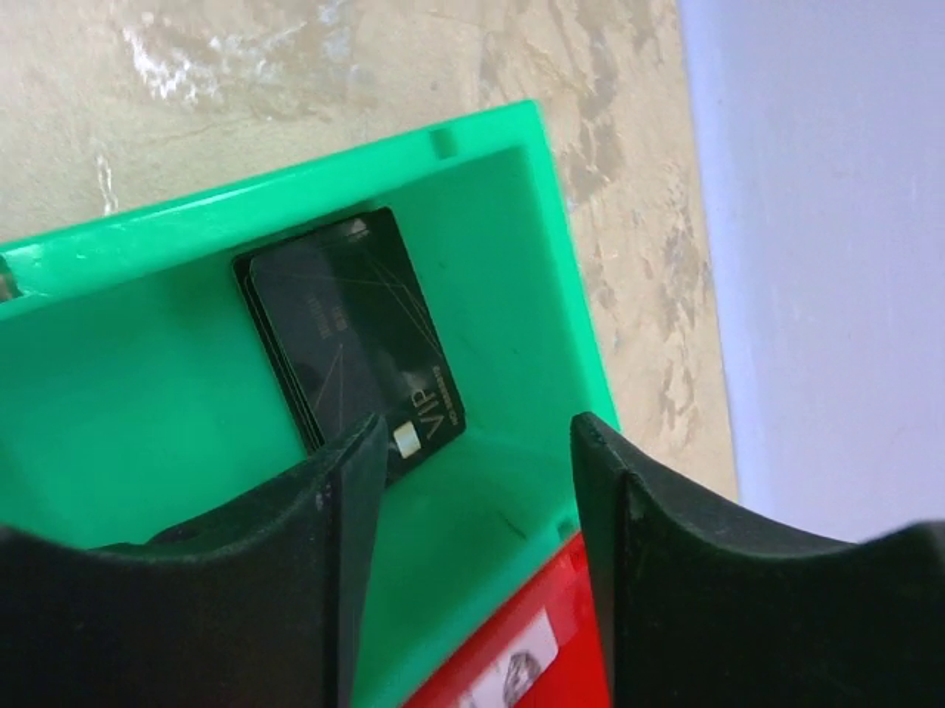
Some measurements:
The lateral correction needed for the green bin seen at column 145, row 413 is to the left.
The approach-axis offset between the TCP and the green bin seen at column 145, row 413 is 0.010 m.
